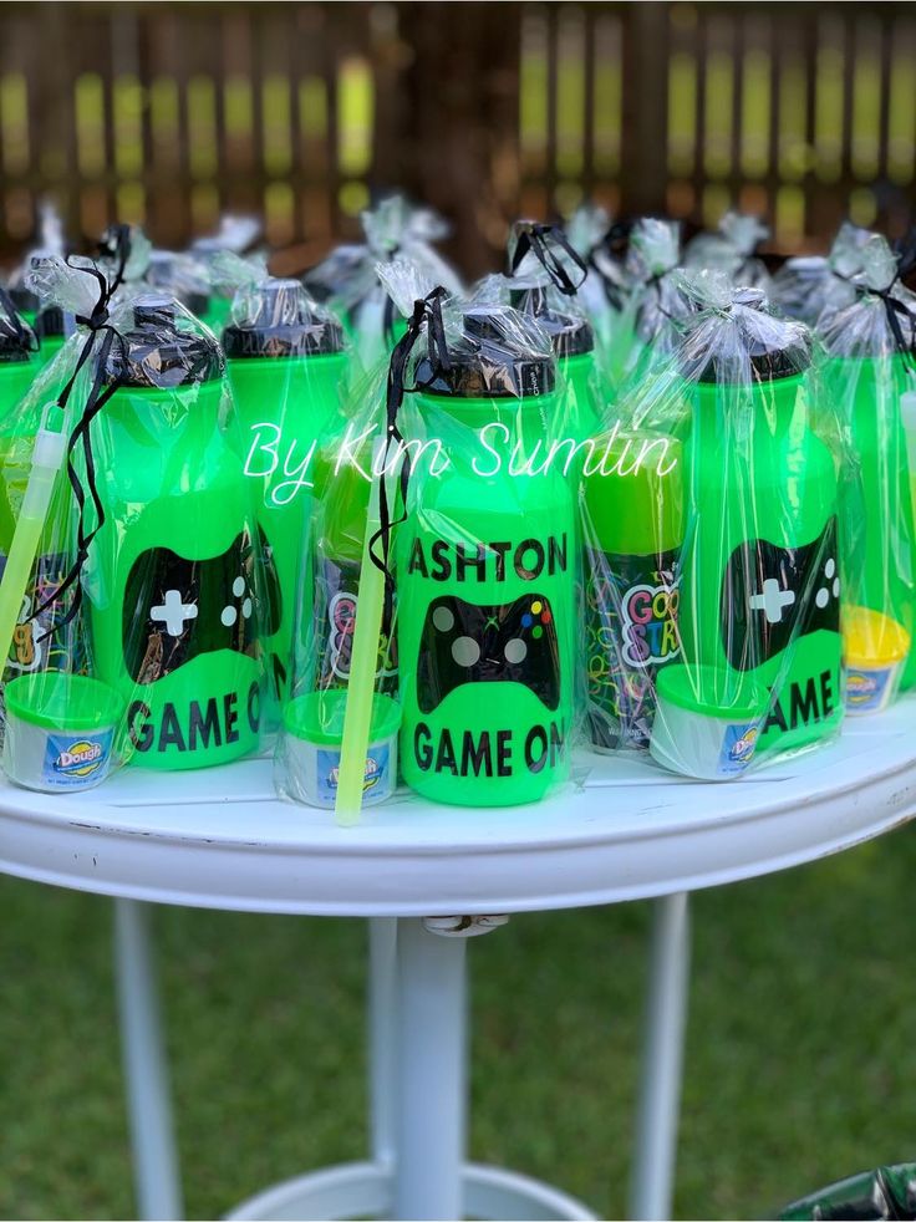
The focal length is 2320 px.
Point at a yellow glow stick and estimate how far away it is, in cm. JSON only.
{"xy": [360, 671], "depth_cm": 89.0}
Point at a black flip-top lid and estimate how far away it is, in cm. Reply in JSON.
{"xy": [492, 361], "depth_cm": 89.1}
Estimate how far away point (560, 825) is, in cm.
88.8
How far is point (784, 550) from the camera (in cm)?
92.8
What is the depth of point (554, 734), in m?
0.912
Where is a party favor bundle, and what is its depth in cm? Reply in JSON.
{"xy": [715, 550], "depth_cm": 92.8}
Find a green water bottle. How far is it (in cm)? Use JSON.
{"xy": [487, 581], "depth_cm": 88.5}
